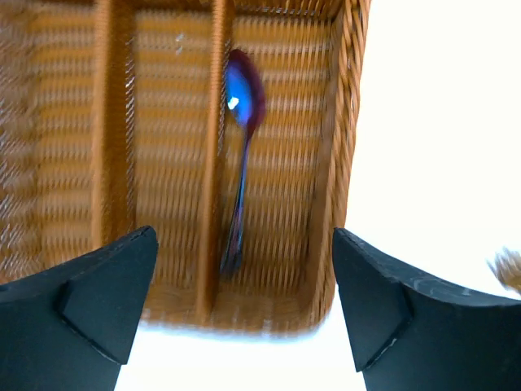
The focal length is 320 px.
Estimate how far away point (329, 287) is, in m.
0.255
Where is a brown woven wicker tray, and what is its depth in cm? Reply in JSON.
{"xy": [120, 138], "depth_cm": 27.0}
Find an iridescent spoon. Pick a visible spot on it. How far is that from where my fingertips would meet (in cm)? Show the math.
Where the fingertips would meet: pixel (242, 234), depth ~ 14.9 cm
Iridescent spoon: pixel (245, 91), depth ~ 26.8 cm
Forward = object depth - fingertip depth = 26.8 - 14.9 = 11.9 cm
Right of the fingertips ~ -0.2 cm
Down from the fingertips ~ -10.6 cm
Distance = sqrt(forward**2 + right**2 + down**2) = sqrt(11.9**2 + (-0.2)**2 + (-10.6)**2) = 15.9 cm
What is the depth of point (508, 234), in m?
0.302
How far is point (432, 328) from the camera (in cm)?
6.4
